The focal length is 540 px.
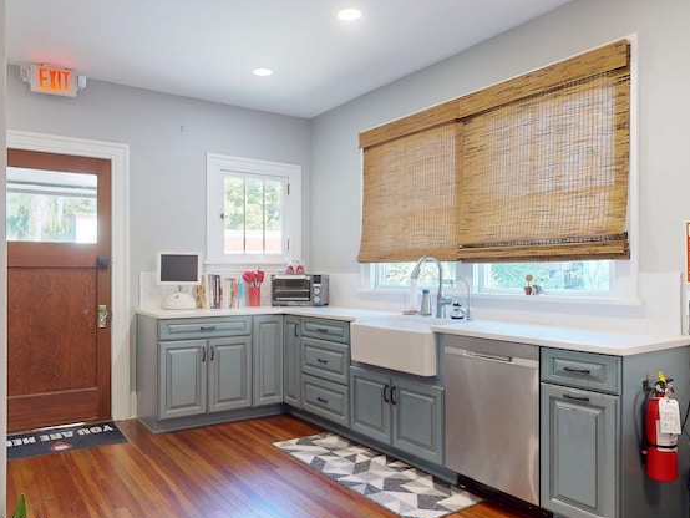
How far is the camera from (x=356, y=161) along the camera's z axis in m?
4.60

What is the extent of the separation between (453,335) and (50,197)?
3114mm

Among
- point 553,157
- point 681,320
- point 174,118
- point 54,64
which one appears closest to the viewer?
point 681,320

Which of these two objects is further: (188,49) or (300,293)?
(300,293)

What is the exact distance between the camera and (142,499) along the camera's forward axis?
9.03ft

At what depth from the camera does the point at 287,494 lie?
2.83m

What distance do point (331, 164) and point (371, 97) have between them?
2.47ft

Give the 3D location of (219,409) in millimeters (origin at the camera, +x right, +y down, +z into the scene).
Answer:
(-951, 1139, 4053)

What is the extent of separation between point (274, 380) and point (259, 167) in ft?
6.33

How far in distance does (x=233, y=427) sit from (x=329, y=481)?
1.29m

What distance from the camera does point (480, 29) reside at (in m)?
3.31

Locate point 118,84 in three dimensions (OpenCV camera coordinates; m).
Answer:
(-1.79, -1.39, 4.19)

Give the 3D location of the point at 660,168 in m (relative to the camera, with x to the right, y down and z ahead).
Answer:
(1.51, -0.43, 2.61)

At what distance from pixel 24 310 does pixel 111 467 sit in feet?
4.76

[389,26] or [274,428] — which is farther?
[274,428]

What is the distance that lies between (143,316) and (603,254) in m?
3.18

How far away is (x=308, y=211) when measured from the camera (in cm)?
520

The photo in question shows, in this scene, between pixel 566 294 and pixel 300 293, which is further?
pixel 300 293

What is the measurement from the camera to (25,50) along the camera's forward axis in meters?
3.52

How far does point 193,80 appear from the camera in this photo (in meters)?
4.11

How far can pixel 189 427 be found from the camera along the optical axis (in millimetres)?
4005

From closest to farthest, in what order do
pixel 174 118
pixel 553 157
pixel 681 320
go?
pixel 681 320 < pixel 553 157 < pixel 174 118

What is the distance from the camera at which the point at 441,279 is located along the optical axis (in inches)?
139
